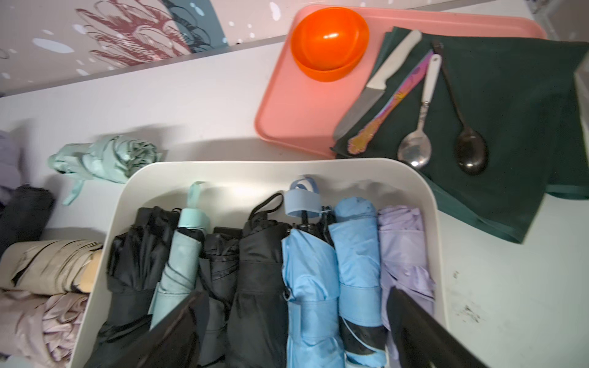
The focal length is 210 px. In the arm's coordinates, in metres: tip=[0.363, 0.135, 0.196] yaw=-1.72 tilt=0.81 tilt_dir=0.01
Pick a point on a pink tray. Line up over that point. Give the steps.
Pink tray: at (287, 105)
Where the gripper would land: (315, 278)
Gap right in the image ≈ -0.047 m
Gap up in the image ≈ 0.244 m
Image right, in the arm's axes = (cos(yaw), sin(yaw)) = (cos(-1.72), sin(-1.72)) = (-0.149, -0.989)
Image up, in the arm's axes = (-sin(yaw), cos(yaw)) = (0.989, -0.149)
Move = gap right × image right + gap up × image up = -0.047 × (-0.149, -0.989) + 0.244 × (0.989, -0.149) = (0.248, 0.010) m
Goal = tip + move = (0.363, 0.135) + (0.248, 0.010) = (0.611, 0.145) m
Length of the move = √(0.248² + 0.010²) = 0.248 m
Lined up before the move (within 0.02 m)? 0.248 ≥ 0.02, so no
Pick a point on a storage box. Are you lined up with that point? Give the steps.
Storage box: at (255, 171)
Where the gripper would land: (315, 278)
Gap right in the image ≈ -0.076 m
Gap up in the image ≈ 0.114 m
Image right, in the arm's axes = (cos(yaw), sin(yaw)) = (cos(-1.72), sin(-1.72)) = (-0.149, -0.989)
Image up, in the arm's axes = (-sin(yaw), cos(yaw)) = (0.989, -0.149)
Move = gap right × image right + gap up × image up = -0.076 × (-0.149, -0.989) + 0.114 × (0.989, -0.149) = (0.124, 0.058) m
Goal = tip + move = (0.363, 0.135) + (0.124, 0.058) = (0.487, 0.193) m
Length of the move = √(0.124² + 0.058²) = 0.137 m
Lined up (within 0.02 m)? 0.137 ≥ 0.02, so no
